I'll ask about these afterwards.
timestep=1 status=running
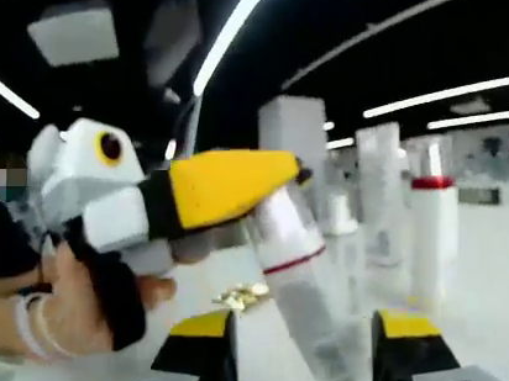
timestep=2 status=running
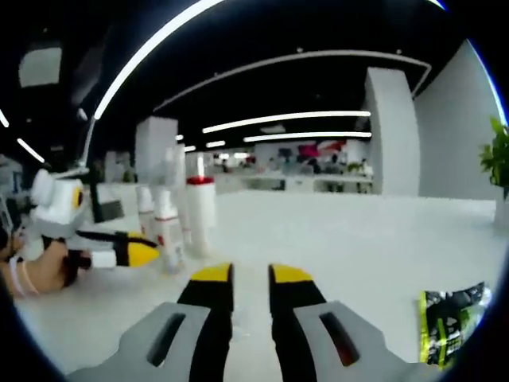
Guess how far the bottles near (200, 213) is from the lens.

Approximately 0.247 m

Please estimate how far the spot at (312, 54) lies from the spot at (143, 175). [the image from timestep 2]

Approximately 4.172 m

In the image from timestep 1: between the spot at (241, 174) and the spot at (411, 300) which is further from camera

The spot at (411, 300)

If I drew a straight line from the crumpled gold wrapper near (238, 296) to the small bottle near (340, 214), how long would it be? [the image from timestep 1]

Approximately 0.163 m

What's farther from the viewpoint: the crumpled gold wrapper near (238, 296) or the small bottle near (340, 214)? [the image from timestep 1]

The crumpled gold wrapper

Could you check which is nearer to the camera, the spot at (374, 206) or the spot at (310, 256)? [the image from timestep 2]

The spot at (310, 256)

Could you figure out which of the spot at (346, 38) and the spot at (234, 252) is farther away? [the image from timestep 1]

The spot at (346, 38)

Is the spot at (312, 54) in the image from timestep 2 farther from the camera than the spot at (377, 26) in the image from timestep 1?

No

